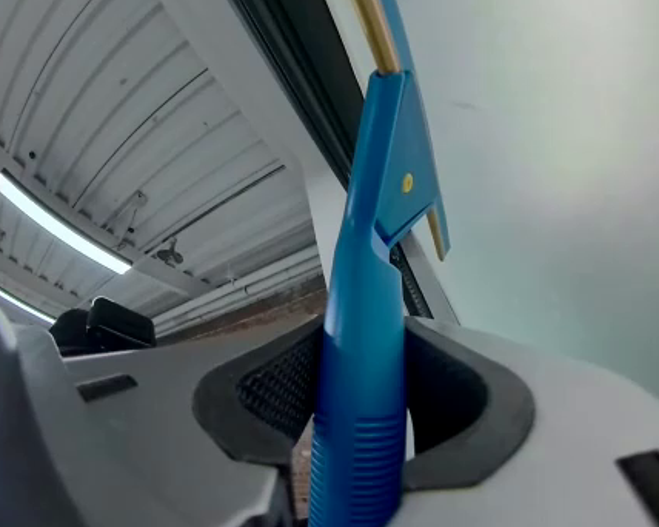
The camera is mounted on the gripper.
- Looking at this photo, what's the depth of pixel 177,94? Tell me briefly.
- Seen from the camera, pixel 177,94 lies at a depth of 98.5 cm.
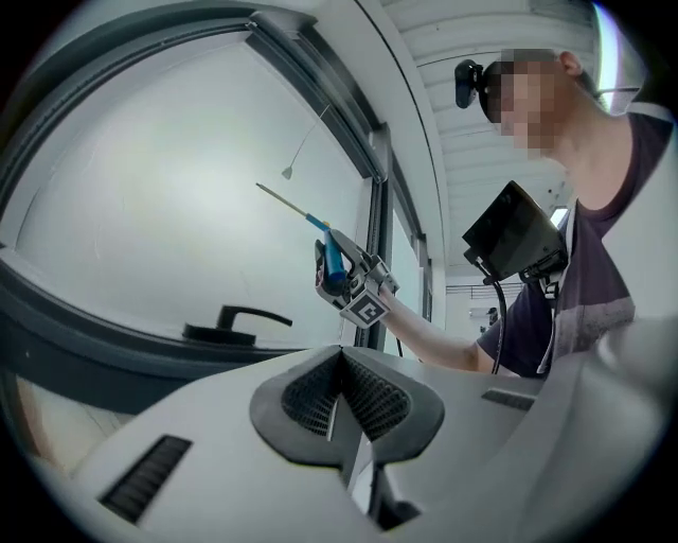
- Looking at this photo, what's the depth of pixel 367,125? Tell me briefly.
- Seen from the camera, pixel 367,125 lies at a depth of 95.8 cm.
